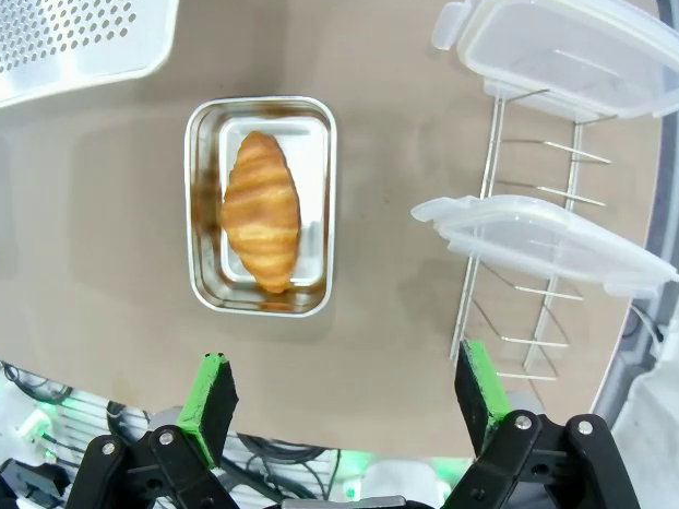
Need the closer of point (596, 429) and point (658, 310) to the camera. Answer in JSON.
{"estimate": "point (596, 429)"}

How far is it from point (425, 262) over to point (596, 429) in cm? Answer in JSON.
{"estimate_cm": 30.1}

Need the farther of point (348, 61) and point (432, 324) from the camera. Answer in JSON.
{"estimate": "point (432, 324)"}

Point (348, 61) and point (658, 310): distance in cm? Answer in JSON.
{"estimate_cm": 160.9}

What depth would a depth sensor at the camera report for point (517, 224) in cm? Answer in JSON.
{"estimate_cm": 22.6}

How far does point (425, 262) lie from the point of view of this shot in cm? Answer in JSON.
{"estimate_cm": 37.8}

Tell me the distance between the camera and point (414, 190). [cm] Answer in JSON.
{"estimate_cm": 36.3}

